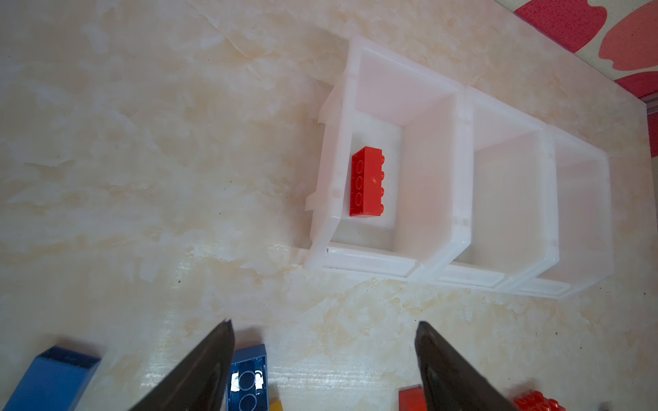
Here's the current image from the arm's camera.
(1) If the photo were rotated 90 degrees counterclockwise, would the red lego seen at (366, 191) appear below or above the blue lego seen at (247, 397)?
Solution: Above.
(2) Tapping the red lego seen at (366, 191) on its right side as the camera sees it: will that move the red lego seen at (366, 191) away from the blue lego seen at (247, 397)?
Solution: No.
